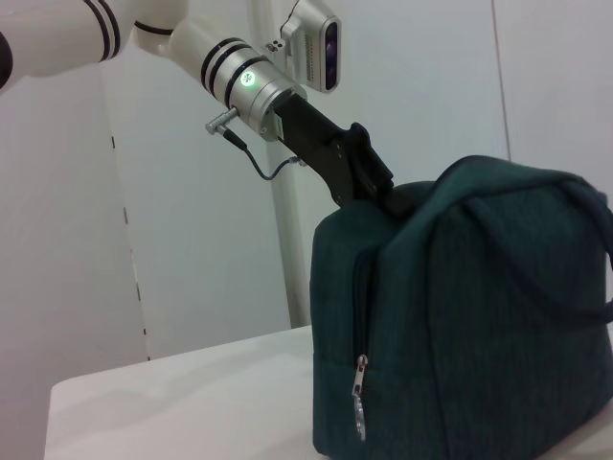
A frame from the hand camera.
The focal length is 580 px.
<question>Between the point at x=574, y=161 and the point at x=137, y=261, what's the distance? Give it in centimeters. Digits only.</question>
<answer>90.6</answer>
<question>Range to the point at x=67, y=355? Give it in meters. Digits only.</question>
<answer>1.218</answer>
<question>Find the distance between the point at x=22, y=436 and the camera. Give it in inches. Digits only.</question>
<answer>47.4</answer>
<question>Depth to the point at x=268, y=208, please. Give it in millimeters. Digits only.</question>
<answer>1275</answer>
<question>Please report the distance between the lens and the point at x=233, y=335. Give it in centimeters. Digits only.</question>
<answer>128.2</answer>
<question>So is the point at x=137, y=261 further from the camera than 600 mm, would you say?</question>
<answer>yes</answer>
